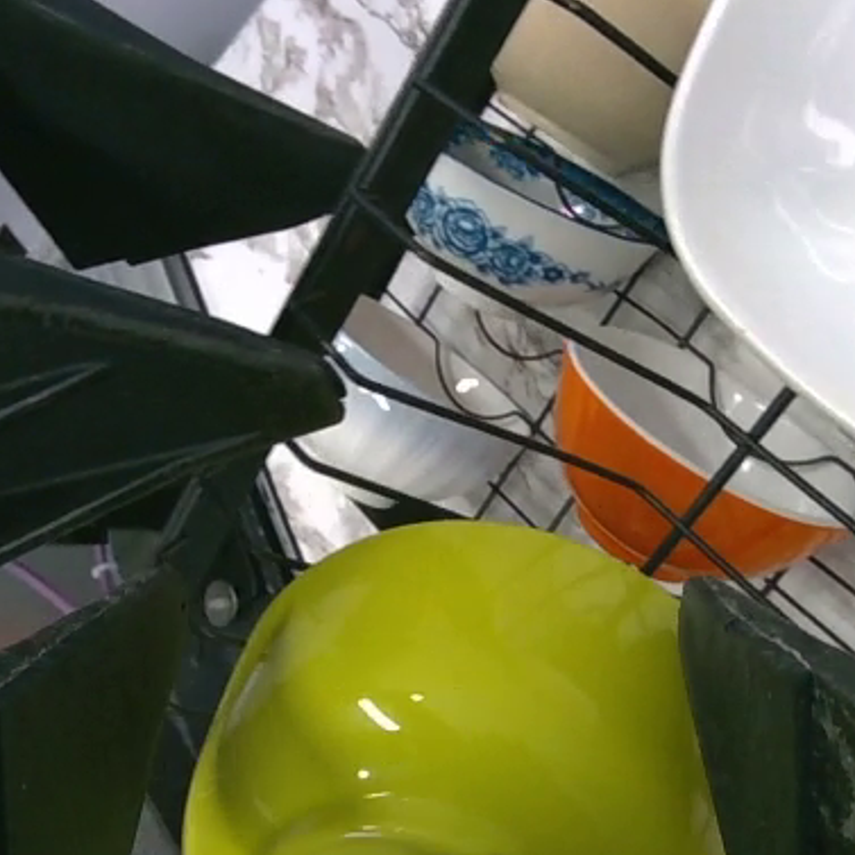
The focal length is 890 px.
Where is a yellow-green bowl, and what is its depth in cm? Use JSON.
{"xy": [450, 813], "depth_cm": 12.0}
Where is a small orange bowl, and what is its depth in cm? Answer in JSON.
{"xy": [618, 420], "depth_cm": 27.9}
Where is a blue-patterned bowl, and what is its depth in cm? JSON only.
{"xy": [491, 212], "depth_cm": 32.3}
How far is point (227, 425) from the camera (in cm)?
14.3
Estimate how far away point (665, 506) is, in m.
0.278
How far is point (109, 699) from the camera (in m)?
0.119
